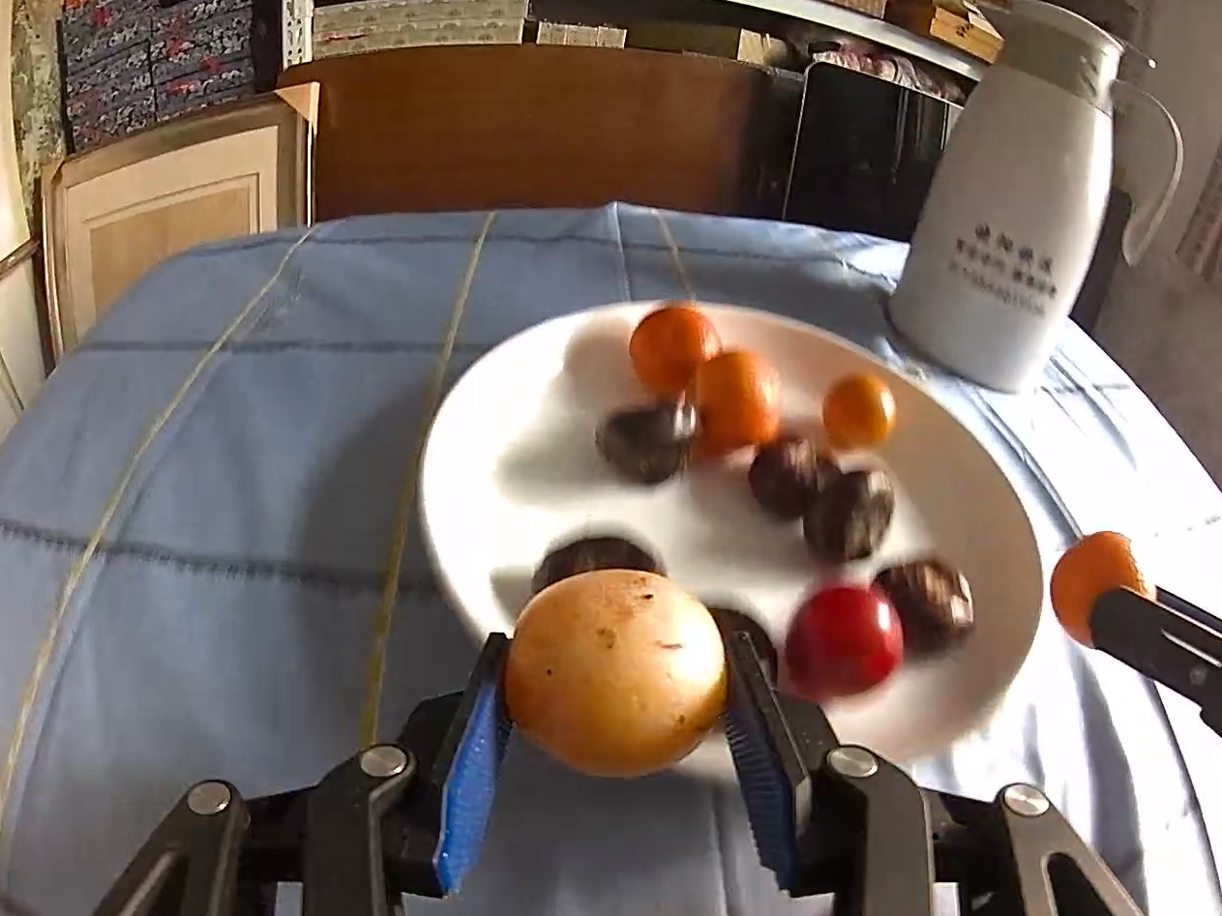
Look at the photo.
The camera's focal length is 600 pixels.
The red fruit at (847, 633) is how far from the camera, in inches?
about 6.4 inches

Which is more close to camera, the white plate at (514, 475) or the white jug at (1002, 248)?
the white plate

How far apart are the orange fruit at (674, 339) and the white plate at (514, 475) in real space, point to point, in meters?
about 0.099 meters

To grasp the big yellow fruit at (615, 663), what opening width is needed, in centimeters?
about 4.1 centimeters

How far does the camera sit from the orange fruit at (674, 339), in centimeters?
about 27.0 centimeters

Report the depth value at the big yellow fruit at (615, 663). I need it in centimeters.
about 9.9 centimeters

